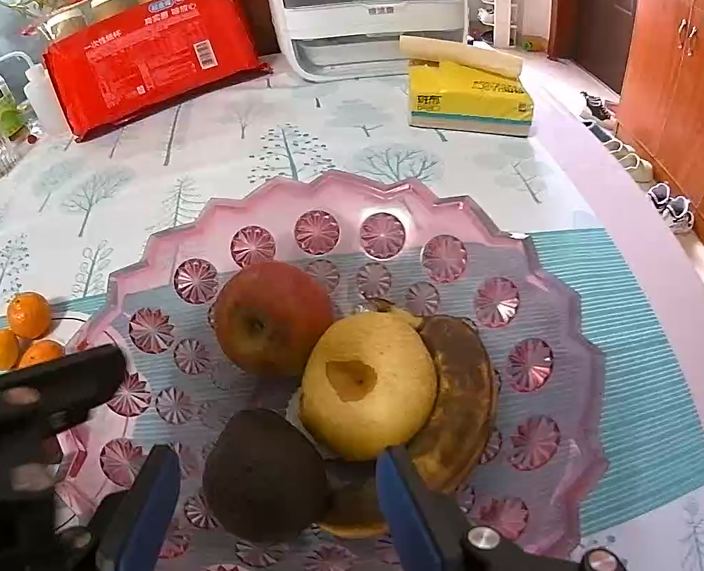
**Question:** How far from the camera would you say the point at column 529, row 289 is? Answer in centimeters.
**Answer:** approximately 22.7 cm

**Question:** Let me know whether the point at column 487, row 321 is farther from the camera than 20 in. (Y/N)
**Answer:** N

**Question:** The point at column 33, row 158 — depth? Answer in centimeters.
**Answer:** approximately 51.8 cm

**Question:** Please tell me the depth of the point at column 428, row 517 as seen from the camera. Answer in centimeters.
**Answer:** approximately 7.8 cm

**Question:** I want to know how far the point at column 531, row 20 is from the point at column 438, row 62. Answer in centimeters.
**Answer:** approximately 308.2 cm

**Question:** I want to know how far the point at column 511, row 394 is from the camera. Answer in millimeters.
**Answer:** approximately 211 mm

